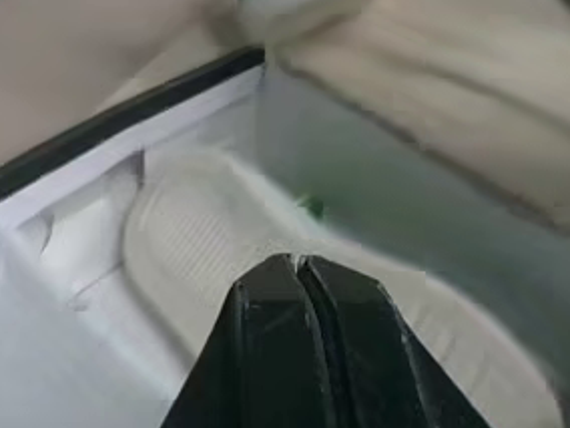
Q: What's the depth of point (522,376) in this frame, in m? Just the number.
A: 0.216
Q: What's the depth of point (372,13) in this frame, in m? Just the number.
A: 0.434
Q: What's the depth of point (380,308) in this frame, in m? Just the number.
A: 0.079
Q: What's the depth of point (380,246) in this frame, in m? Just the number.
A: 0.286
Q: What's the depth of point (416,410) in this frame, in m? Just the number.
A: 0.066
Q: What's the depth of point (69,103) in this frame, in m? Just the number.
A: 0.361
